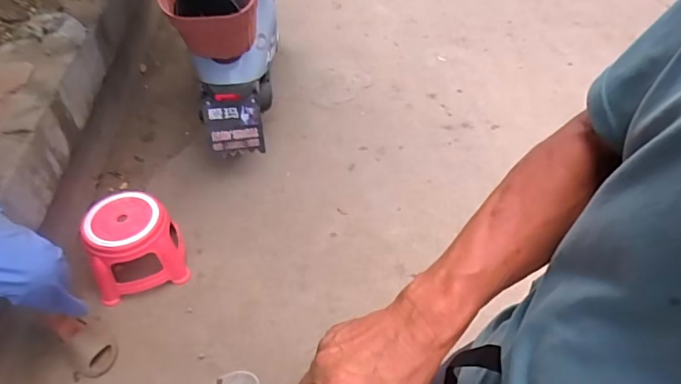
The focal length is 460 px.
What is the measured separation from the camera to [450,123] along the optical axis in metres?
2.323

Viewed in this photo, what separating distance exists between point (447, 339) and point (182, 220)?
5.230 ft

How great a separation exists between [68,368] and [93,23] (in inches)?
56.28

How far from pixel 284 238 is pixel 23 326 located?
84.7 cm

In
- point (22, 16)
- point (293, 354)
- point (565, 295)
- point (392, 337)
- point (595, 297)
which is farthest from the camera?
point (22, 16)

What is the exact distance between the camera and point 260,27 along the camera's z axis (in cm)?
183.8

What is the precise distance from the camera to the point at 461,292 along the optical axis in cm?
37.1

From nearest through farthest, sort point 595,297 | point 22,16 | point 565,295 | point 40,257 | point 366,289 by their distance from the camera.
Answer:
1. point 595,297
2. point 565,295
3. point 40,257
4. point 366,289
5. point 22,16

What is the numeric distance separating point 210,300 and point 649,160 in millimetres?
1510

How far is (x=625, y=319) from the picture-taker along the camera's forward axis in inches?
10.97

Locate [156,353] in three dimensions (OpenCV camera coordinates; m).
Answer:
(-0.582, 0.510, 1.454)

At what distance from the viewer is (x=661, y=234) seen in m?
0.249

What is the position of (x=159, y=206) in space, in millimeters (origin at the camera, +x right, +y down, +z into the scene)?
(-625, 50, 1589)

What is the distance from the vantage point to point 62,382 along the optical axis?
1385mm

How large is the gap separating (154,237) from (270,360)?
558mm

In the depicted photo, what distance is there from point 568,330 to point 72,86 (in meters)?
1.872

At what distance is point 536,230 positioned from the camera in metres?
0.391

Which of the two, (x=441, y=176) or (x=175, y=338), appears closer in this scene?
(x=175, y=338)

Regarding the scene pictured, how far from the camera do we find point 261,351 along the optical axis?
1439mm

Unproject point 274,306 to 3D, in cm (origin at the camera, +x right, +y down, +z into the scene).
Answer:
(-22.3, 38.4, 154.6)

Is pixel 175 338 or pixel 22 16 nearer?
pixel 175 338

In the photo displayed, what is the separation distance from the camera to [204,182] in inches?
78.48

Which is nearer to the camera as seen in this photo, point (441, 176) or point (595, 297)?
point (595, 297)
